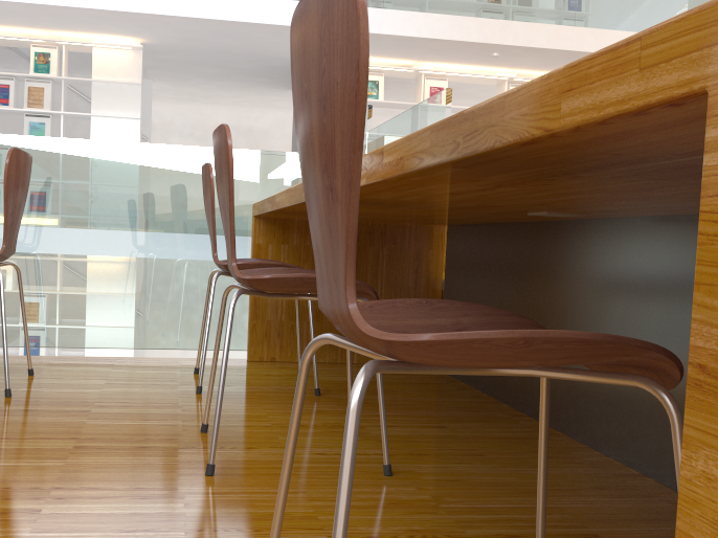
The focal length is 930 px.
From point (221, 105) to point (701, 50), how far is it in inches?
511

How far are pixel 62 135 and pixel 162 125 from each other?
4254 mm

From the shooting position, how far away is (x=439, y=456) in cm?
207

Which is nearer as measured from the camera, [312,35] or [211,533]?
[312,35]

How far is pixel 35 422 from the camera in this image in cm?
223

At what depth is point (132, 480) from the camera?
1734 mm

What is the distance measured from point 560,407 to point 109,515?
1.32 meters

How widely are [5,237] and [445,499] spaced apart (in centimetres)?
158

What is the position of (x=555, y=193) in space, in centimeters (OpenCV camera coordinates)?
(30, -11, 141)

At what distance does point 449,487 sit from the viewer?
181 centimetres

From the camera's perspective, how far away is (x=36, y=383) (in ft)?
9.17

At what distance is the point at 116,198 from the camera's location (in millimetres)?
3456

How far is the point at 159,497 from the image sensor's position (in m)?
1.63

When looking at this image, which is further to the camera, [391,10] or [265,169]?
[391,10]

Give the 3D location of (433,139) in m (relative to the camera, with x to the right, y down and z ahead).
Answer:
(0.08, -0.14, 1.05)

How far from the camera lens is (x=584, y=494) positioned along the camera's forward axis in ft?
5.92

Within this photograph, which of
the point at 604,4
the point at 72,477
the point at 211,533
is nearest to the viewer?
the point at 211,533

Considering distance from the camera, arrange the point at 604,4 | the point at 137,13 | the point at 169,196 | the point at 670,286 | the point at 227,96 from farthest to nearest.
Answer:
the point at 227,96, the point at 604,4, the point at 137,13, the point at 169,196, the point at 670,286

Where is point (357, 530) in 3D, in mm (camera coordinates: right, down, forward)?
(-3, 428, 1502)

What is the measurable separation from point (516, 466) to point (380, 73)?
8007 millimetres

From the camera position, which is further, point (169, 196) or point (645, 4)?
point (645, 4)

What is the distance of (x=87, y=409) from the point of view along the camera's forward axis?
2418mm

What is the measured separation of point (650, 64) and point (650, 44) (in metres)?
0.01
